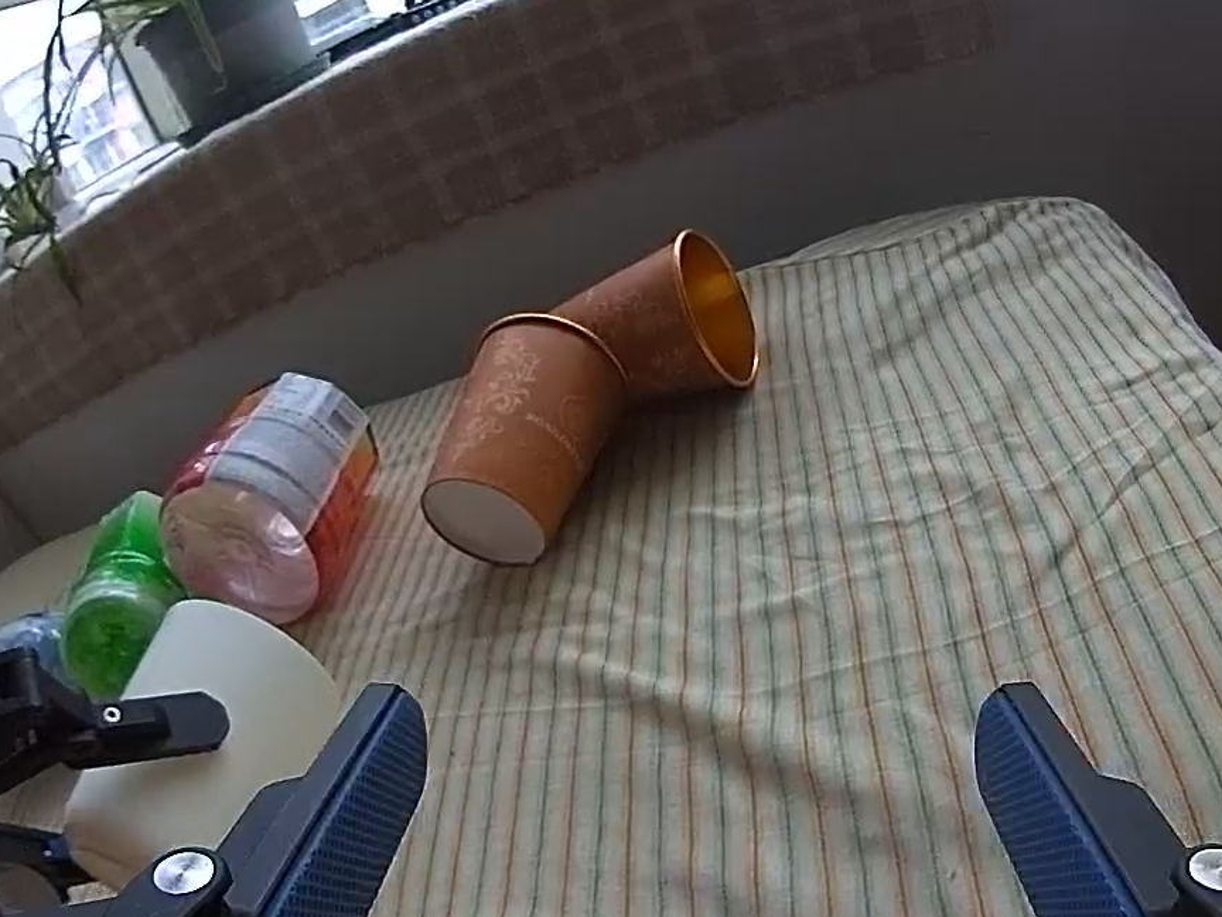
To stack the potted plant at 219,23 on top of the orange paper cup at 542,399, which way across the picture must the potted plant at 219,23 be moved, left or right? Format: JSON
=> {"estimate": "right"}
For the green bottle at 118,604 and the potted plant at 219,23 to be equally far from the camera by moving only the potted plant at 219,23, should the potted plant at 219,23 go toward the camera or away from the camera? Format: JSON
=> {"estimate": "toward the camera"}
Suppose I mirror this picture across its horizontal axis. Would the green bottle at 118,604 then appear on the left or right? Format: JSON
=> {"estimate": "left"}
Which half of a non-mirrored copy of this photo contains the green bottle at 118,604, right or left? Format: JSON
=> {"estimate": "left"}
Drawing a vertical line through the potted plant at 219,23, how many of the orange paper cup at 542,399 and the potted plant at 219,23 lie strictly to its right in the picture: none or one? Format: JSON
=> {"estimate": "one"}
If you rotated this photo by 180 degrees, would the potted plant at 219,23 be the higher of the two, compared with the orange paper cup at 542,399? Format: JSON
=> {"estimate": "no"}
